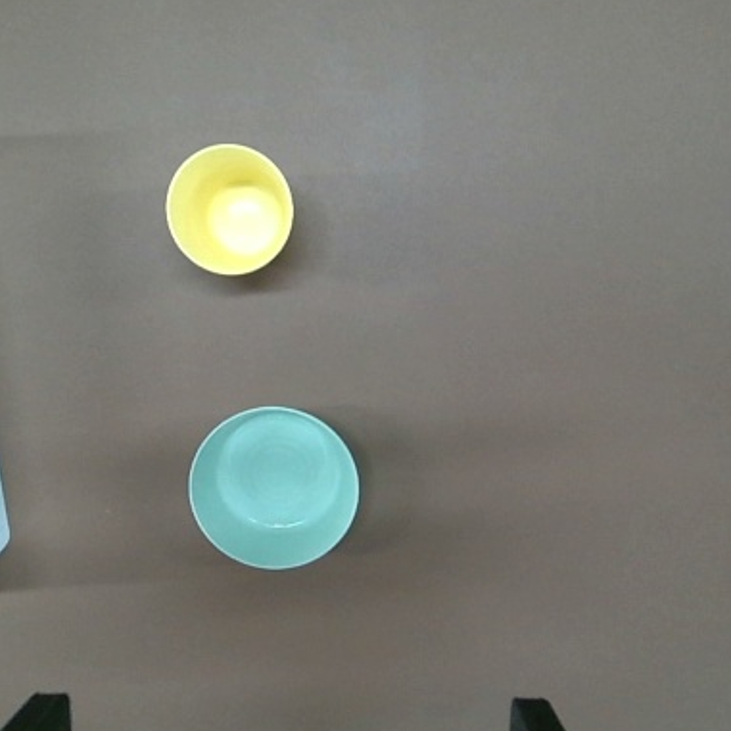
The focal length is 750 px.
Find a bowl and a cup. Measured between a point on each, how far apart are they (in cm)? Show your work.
Bowl: pixel (275, 488), depth ≈ 57.6 cm
Cup: pixel (231, 212), depth ≈ 52.6 cm
Offset in the image plane ≈ 20.1 cm
Depth offset = 57.6 − 52.6 = 5.0 cm
Straight-line distance = √(offset in the image plane² + depth offset²) = √(20.1² + 5.0²) = 20.7 cm
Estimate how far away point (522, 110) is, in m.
0.516
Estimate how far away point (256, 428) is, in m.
0.565
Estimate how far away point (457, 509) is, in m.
0.581
